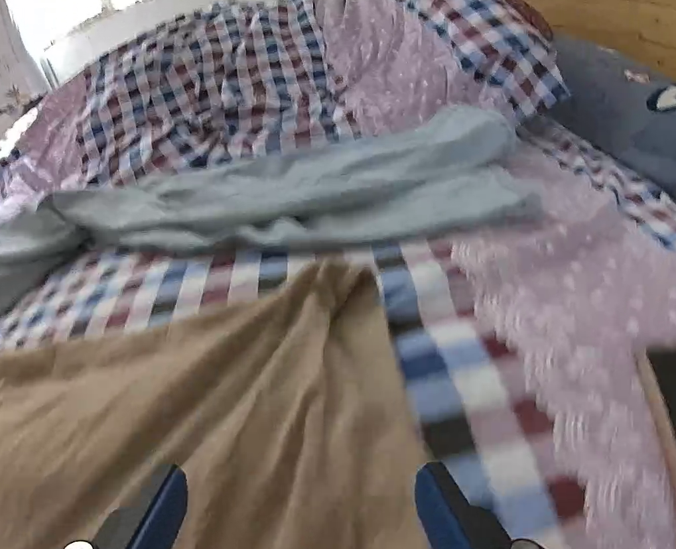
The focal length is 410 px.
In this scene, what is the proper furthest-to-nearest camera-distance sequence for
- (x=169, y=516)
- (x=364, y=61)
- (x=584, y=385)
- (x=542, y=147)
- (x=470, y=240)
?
(x=364, y=61), (x=542, y=147), (x=470, y=240), (x=584, y=385), (x=169, y=516)

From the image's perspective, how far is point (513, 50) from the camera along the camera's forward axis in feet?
1.792

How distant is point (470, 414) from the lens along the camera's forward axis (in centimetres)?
18.6

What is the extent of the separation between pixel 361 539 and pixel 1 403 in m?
0.278

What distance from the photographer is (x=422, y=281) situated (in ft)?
1.003

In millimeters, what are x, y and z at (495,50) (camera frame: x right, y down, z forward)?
(252, -370, 549)

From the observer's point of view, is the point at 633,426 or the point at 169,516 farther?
the point at 633,426

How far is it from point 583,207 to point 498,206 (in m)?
0.118

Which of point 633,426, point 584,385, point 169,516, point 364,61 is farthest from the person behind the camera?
point 364,61

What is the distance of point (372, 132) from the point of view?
25.00 inches

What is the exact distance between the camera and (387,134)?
627mm

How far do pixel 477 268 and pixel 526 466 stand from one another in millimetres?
162

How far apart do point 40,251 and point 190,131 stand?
353mm

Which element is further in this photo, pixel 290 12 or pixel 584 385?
pixel 290 12

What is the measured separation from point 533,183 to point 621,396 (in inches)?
13.29

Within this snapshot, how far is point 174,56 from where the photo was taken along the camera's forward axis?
0.760 metres

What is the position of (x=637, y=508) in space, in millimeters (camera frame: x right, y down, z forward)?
(141, 94, 125)

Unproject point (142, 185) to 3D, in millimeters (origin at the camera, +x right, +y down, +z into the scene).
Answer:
(-293, -150, 572)

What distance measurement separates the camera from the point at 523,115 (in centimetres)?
58.1

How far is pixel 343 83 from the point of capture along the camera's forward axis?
738 mm

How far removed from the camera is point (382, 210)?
0.409 metres

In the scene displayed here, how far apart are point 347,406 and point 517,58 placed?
0.631 meters
